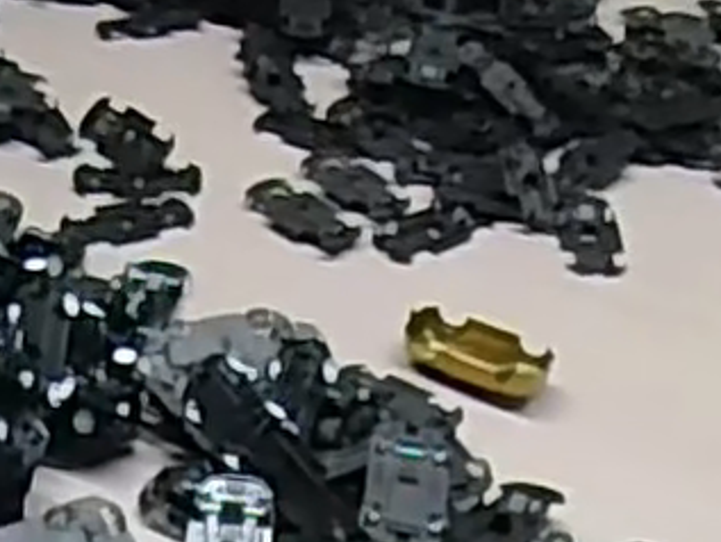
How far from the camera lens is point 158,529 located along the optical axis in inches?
22.59

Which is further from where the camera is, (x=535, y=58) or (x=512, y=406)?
(x=535, y=58)

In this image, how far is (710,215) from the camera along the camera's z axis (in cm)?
78.2

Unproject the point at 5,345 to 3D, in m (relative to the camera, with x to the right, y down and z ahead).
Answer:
(-0.142, 0.030, 0.595)

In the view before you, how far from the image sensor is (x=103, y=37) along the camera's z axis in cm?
90.1

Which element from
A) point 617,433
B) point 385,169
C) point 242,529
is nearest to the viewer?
point 242,529

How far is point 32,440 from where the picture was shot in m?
0.566

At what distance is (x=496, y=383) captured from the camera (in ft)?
2.142

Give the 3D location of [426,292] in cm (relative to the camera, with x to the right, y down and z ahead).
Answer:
(3.1, 1.0, 71.2)

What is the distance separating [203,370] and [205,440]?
0.120 feet

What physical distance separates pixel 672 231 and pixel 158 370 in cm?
28.5

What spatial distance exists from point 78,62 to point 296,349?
12.41 inches

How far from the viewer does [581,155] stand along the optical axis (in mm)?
808

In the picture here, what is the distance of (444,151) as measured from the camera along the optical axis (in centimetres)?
80.3

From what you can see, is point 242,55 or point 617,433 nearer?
point 617,433

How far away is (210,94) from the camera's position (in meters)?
0.838

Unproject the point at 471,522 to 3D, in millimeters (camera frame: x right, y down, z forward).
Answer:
(41, 93, 567)

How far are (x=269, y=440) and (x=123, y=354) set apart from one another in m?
0.075

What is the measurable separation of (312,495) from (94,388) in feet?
0.318

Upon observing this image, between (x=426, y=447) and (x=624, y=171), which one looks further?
(x=624, y=171)

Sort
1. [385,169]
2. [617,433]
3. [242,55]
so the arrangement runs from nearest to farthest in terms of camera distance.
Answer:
[617,433]
[385,169]
[242,55]

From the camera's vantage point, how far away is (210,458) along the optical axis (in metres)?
0.587

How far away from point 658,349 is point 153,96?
12.27 inches
